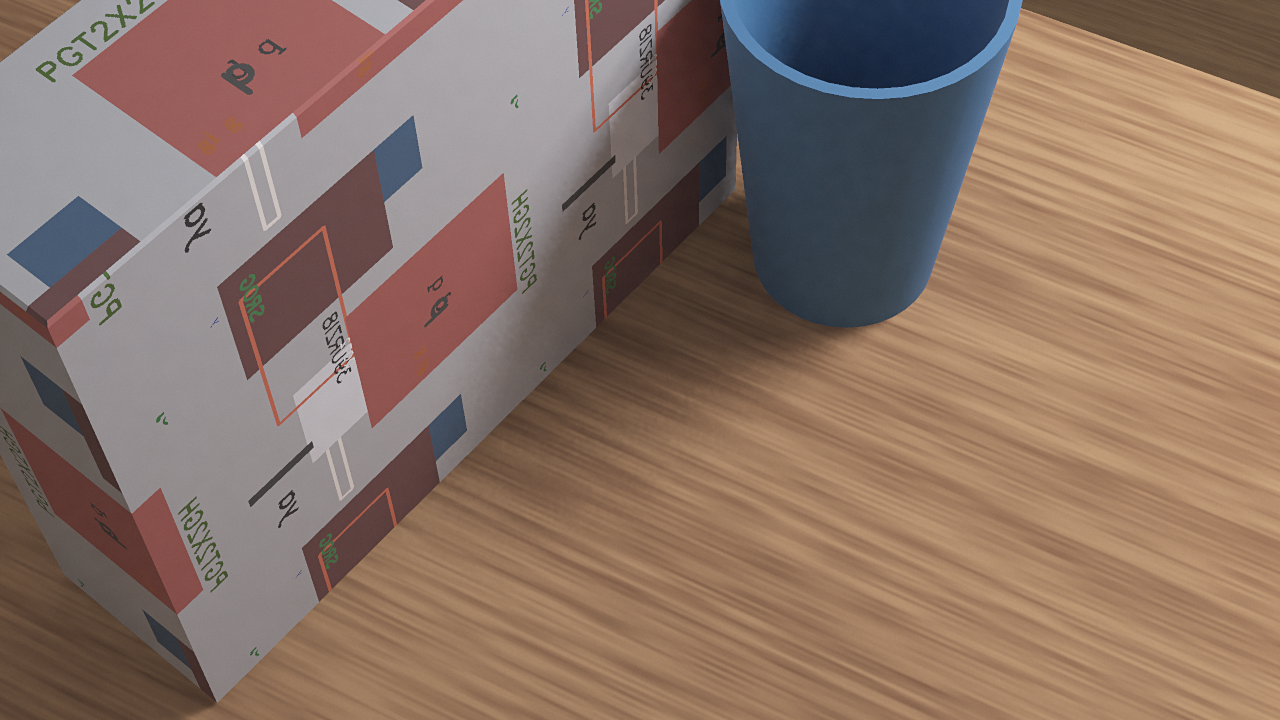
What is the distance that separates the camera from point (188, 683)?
501 millimetres

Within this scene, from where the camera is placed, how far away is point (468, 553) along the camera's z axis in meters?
0.519

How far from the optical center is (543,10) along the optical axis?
0.443m

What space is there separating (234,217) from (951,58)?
207mm

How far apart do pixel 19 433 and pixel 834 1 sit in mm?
225

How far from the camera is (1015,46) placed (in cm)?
60.8

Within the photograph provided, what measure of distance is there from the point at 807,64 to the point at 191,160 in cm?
20.3

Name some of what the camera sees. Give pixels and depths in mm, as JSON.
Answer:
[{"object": "cup", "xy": [853, 151], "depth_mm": 481}]

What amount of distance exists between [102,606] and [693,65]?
0.196 meters

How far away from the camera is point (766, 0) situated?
0.513m

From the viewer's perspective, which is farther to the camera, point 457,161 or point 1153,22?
point 1153,22

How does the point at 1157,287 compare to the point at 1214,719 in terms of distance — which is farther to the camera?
the point at 1157,287

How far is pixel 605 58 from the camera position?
18.79 inches

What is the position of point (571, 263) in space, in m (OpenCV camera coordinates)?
(-0.017, -0.024, 0.522)

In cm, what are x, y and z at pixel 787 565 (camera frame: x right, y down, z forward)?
(3.6, 5.1, 51.5)

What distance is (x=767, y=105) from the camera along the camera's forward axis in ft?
1.580

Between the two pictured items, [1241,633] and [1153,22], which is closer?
[1241,633]

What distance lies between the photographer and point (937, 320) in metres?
0.555
